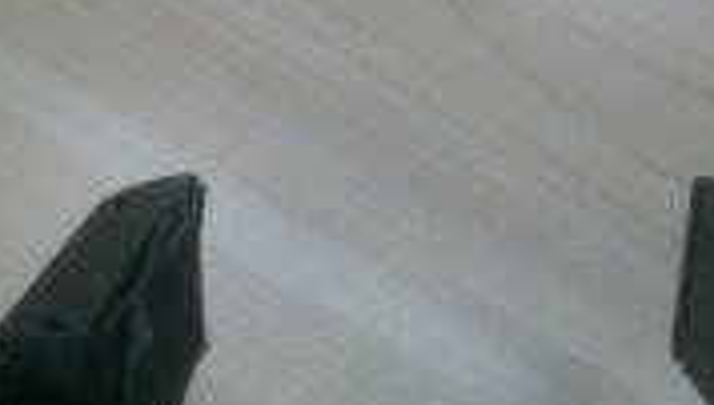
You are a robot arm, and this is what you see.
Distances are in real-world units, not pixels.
How much distance lies between the point at (290,30) and the point at (499,242), point to point? -> 2.2 inches
For this image, determine the depth of the point at (427,94). -> 6.1 inches
What's the length of the vector from the point at (399,94) to the point at (282,146)? -> 0.9 inches
I'm checking: the point at (282,146) further than 2 inches from the camera? (yes/no) -> yes
Quick sanity check: the point at (399,94) more than 4 inches out from the camera? (yes/no) -> yes
So how far is the point at (427,94) from the point at (659,134)? -> 1.6 inches
Report the depth value at the point at (70,150). -> 5.8 inches
